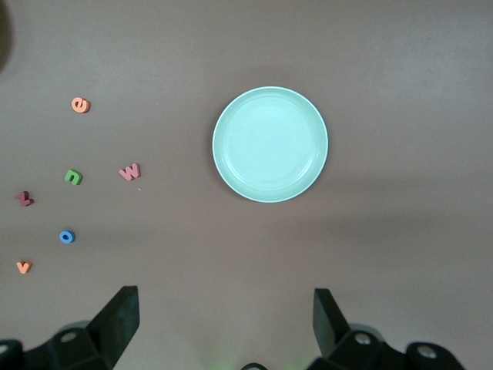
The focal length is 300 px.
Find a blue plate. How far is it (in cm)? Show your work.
Location: (269, 139)
Opposite edges: (270, 86), (270, 202)
Size in pixels = 202 - 86 = 116 px
True size ≈ 19.9 cm
Distance = focal length × true size / size in pixels = 300 × 19.9 / 116 = 51.5 cm
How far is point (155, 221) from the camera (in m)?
0.567
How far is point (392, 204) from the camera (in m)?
0.558
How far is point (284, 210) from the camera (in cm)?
56.2
